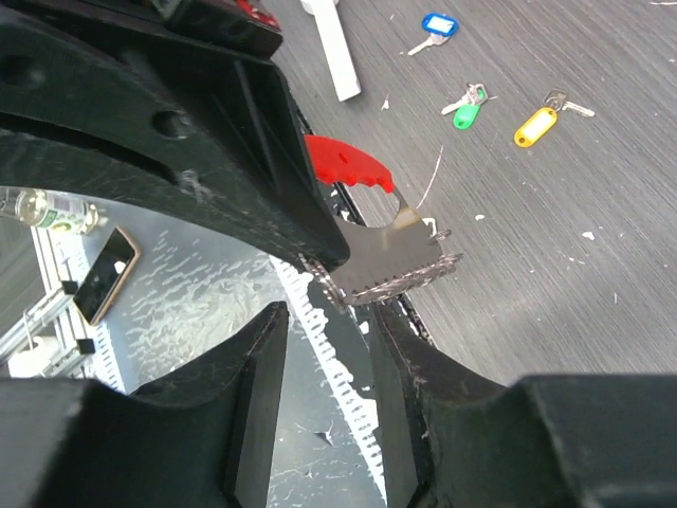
[request] Robot, is the yellow-tagged key under 80 centimetres from your finger tips?
[reply] yes
